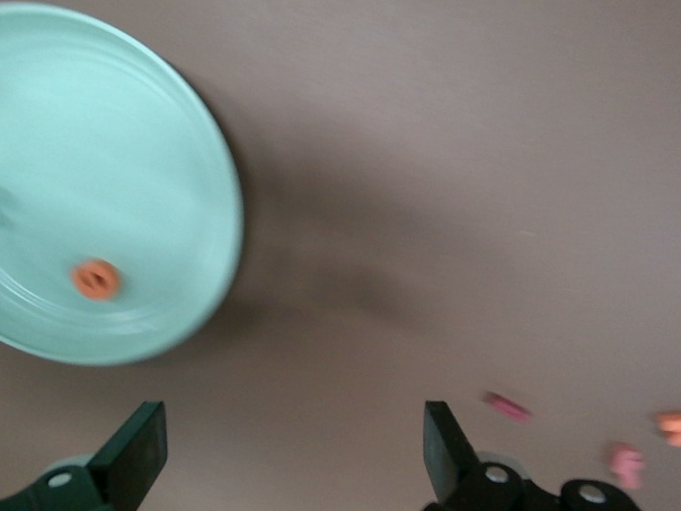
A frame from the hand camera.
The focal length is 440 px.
Move the jaws to point at the blue plate @ column 98, row 155: how far each way? Answer in cm.
11.9 centimetres to the left, 10.6 centimetres up

how far do the fingers have to go forward to get to the blue plate @ column 98, row 155
Answer in cm.
~9.4 centimetres

